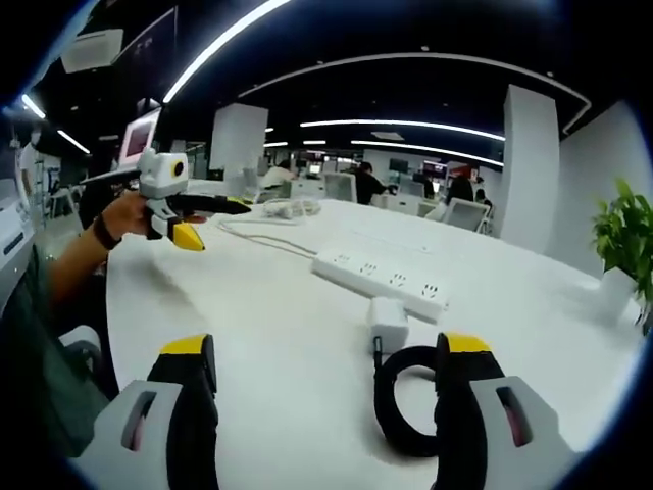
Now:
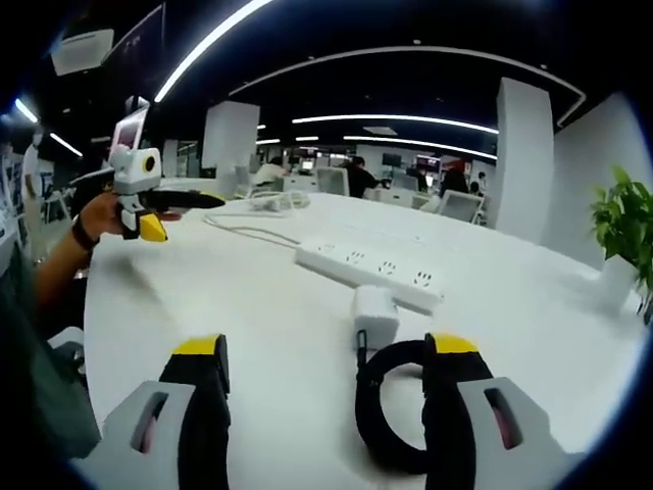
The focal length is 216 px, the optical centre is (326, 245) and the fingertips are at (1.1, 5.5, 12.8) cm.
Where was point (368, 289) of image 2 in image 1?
[383, 300]
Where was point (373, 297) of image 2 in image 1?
[387, 307]
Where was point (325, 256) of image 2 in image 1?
[341, 268]
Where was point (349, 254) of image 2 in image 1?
[363, 266]
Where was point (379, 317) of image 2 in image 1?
[392, 326]
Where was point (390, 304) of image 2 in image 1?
[402, 314]
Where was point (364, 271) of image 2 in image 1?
[377, 282]
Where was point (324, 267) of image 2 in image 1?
[341, 278]
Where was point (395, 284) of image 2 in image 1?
[406, 295]
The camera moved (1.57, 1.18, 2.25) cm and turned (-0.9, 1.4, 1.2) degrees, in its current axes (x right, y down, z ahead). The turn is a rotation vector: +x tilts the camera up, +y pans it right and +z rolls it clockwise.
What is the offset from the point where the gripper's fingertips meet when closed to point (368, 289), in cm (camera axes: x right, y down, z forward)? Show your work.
Match in image 1: (383, 300)
Lens distortion: too large to triangulate
Depth by eye ≈ 17.8 cm
Right of the camera ≈ 3.6 cm
Down from the camera ≈ 3.8 cm
From the fingertips = (right, down, depth) − fingertips = (3.6, 3.8, 17.8) − (1.1, 5.5, 12.8) = (2.5, -1.7, 5.0) cm
Is that point where the fingertips would close? no
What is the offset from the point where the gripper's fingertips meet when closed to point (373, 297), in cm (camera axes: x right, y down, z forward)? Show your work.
Match in image 1: (387, 307)
Lens distortion: too large to triangulate
Depth by eye ≈ 16.6 cm
Right of the camera ≈ 3.8 cm
Down from the camera ≈ 4.2 cm
From the fingertips = (right, down, depth) − fingertips = (3.8, 4.2, 16.6) − (1.1, 5.5, 12.8) = (2.7, -1.3, 3.8) cm
Is that point where the fingertips would close? no
